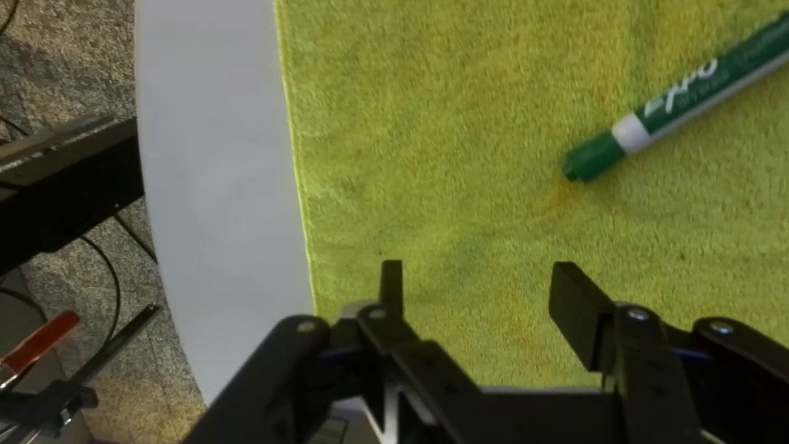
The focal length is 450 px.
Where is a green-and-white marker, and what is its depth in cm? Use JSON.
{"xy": [757, 56], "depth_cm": 19.4}
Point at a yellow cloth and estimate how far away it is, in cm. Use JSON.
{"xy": [447, 90], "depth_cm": 23.0}
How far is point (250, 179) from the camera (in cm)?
28.5
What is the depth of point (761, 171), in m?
0.231
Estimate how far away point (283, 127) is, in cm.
26.2
